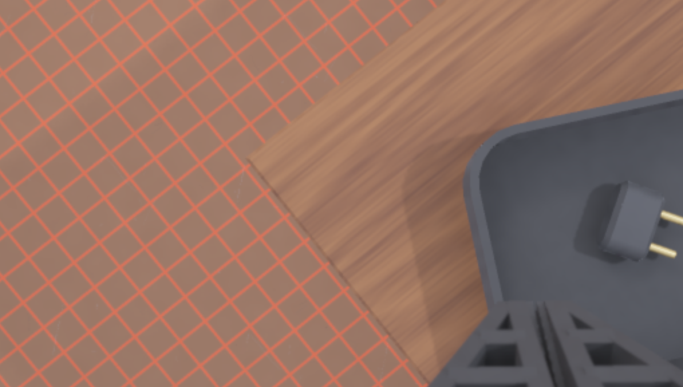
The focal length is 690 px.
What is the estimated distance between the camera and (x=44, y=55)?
1108mm

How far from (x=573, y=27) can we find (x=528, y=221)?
11.4 centimetres

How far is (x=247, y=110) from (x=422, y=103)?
28.41 inches

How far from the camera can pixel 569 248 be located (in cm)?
37.2

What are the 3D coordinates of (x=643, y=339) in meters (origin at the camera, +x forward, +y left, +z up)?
(0.366, -0.170, -0.082)

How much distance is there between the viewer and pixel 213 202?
1.076 meters

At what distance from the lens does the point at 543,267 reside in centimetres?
37.2

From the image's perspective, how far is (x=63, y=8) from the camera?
3.640 ft

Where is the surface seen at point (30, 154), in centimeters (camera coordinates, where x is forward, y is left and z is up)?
(110.2, 46.3, 5.7)

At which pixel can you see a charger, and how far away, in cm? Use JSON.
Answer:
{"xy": [634, 222], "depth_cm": 35.1}

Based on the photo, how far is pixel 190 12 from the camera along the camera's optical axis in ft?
3.588

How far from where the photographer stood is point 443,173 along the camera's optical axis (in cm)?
38.3

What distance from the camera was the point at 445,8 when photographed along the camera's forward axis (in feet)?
1.272
